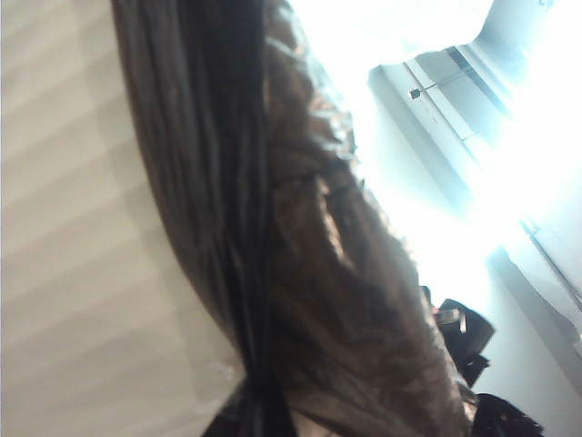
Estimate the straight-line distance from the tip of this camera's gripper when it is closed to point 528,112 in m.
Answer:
3.464

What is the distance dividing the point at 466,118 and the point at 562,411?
3.278 metres

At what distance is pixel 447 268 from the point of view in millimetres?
5012

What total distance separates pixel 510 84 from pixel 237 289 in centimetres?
464.4

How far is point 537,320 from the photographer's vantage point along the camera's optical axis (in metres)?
4.673

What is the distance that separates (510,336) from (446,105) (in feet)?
8.913

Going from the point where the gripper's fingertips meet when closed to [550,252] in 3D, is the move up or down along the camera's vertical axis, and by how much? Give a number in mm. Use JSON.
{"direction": "down", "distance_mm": 269}

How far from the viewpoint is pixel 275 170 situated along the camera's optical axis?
0.276 ft

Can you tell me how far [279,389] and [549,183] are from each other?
379.3 centimetres

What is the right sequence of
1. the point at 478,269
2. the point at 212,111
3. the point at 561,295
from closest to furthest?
the point at 212,111
the point at 561,295
the point at 478,269

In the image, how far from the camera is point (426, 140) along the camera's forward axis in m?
5.663

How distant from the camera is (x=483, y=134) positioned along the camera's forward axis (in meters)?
4.582

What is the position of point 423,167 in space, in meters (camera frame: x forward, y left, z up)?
(5.539, -1.669, 0.694)

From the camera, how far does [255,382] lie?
88 mm

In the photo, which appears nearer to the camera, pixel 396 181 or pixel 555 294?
pixel 555 294

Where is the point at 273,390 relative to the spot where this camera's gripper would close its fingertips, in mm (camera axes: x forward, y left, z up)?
(-8, -4, 2)

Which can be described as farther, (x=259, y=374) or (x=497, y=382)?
(x=497, y=382)

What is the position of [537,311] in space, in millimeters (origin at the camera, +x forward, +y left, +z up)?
(4701, -2709, -1043)

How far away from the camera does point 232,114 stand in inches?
3.18

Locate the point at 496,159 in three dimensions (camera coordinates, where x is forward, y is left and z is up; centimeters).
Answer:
(442.1, -211.3, 63.9)

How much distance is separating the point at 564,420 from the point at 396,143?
373.4cm

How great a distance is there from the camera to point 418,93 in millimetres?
4894

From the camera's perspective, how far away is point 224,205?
85 mm

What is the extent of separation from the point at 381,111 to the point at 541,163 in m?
3.001

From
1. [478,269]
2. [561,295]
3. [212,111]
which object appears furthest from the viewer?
[478,269]
